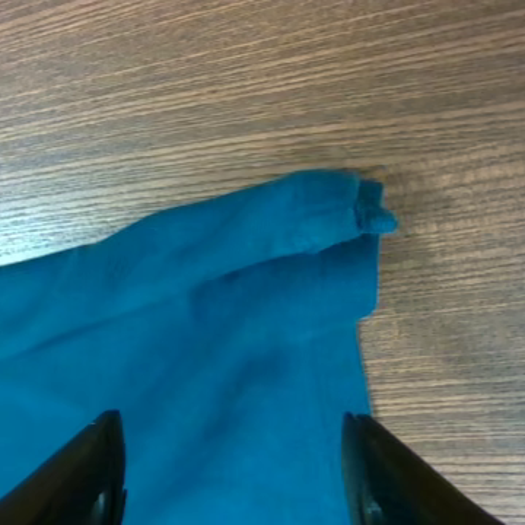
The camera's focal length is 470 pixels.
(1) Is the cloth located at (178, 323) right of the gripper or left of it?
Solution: left
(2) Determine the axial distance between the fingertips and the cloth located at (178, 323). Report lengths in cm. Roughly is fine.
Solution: approximately 8 centimeters
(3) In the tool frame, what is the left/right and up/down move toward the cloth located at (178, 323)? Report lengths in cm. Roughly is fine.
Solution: left 3 centimeters, down 3 centimeters
